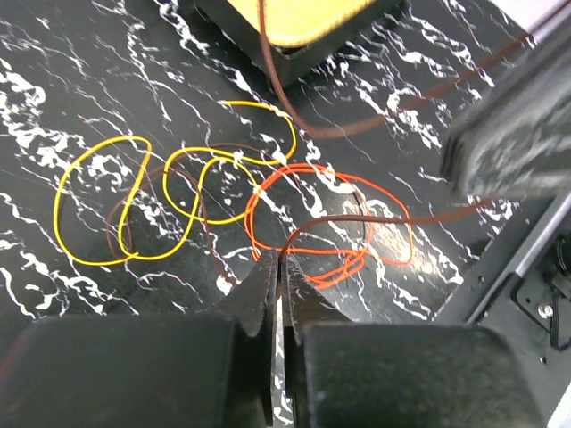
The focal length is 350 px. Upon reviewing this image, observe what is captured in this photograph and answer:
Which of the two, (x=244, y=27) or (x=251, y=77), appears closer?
(x=244, y=27)

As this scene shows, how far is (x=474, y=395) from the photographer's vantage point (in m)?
0.030

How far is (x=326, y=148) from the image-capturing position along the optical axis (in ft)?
1.382

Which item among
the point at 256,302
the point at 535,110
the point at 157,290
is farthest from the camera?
the point at 157,290

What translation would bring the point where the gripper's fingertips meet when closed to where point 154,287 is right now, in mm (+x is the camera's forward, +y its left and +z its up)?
(206, 133, -53)

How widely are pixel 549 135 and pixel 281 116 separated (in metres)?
0.381

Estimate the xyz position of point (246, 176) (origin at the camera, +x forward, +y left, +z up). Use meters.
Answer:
(0.399, 0.046, 0.047)

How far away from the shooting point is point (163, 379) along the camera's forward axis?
0.130ft

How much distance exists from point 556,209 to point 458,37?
0.902 ft

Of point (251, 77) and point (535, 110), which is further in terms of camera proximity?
point (251, 77)

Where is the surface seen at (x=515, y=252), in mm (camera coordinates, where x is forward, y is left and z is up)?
(430, -286, -44)

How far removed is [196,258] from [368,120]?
0.878 ft

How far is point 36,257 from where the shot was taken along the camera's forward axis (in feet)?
1.136

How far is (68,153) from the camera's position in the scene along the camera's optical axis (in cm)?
37.7

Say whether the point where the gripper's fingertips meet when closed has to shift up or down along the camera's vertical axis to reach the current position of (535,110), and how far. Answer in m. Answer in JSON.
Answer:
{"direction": "up", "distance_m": 0.039}

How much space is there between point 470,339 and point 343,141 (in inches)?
16.19

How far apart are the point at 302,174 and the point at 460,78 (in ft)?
0.891

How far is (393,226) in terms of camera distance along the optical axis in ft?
1.340

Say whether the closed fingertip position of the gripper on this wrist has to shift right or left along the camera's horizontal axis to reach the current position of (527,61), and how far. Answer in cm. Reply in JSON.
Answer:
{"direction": "right", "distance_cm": 5.2}

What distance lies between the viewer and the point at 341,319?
3.17 inches

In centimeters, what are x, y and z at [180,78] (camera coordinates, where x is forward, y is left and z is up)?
(41.8, 12.8, 16.8)

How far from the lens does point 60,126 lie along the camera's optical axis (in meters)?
0.383

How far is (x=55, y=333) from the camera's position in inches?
1.30

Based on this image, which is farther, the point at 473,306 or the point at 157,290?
the point at 473,306

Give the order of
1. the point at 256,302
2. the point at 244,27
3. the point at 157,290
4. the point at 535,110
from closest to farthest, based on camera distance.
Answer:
the point at 535,110 < the point at 256,302 < the point at 157,290 < the point at 244,27

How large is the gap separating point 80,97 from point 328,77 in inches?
11.74

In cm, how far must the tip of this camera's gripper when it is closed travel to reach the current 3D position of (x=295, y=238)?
23.9
